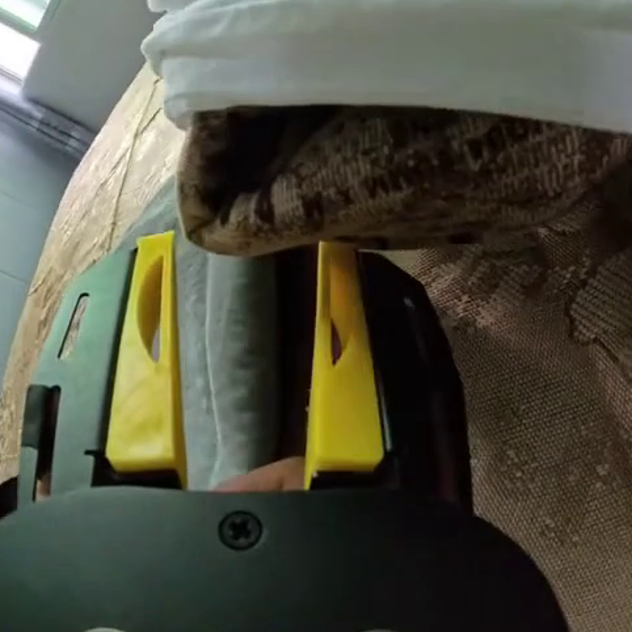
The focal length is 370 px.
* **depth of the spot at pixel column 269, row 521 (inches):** 2.0
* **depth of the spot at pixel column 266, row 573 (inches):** 1.8
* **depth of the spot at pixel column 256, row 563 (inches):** 1.8
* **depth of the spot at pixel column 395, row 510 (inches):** 2.1
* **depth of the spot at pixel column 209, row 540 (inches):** 1.9
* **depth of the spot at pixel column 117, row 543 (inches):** 1.8
